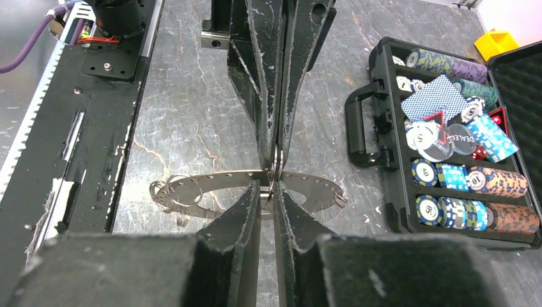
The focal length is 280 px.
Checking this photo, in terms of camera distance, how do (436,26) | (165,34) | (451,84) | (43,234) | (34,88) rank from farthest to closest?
(436,26)
(165,34)
(451,84)
(34,88)
(43,234)

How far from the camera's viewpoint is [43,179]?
32.6cm

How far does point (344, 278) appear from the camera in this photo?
0.032 meters

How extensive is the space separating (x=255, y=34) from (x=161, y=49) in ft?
1.206

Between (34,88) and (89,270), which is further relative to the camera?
(34,88)

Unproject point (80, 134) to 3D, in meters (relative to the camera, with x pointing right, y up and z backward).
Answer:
(-0.247, 0.026, -0.358)

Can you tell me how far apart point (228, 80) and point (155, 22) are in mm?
161

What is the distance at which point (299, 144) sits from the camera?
0.418 meters

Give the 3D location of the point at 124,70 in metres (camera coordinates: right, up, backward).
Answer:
(-0.211, 0.121, -0.398)

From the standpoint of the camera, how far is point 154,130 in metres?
0.383

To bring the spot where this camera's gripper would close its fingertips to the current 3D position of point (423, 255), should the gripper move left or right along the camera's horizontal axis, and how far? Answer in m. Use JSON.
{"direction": "right", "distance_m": 0.020}

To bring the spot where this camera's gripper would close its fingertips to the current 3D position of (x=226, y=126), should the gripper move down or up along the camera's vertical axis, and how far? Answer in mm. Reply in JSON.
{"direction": "up", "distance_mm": 58}

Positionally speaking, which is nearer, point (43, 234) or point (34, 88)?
point (43, 234)

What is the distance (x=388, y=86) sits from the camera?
1.393 ft

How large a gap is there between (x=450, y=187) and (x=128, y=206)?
0.423 m

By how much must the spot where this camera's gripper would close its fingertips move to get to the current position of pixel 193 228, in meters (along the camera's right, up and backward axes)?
(-0.092, -0.075, -0.192)

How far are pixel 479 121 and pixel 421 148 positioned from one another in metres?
0.110

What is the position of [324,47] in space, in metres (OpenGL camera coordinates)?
(0.102, 0.200, -0.513)

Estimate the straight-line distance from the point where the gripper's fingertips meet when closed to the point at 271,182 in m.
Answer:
0.004

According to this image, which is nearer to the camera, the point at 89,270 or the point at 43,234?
the point at 89,270

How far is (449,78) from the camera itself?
0.463m

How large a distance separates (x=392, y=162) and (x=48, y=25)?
54.1cm

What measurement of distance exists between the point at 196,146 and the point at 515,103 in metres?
0.532

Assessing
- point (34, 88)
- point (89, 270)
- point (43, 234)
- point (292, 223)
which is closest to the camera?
point (89, 270)

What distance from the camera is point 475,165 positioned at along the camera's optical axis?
1.302 feet

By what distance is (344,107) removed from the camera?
1.523 ft

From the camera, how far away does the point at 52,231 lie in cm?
31.0
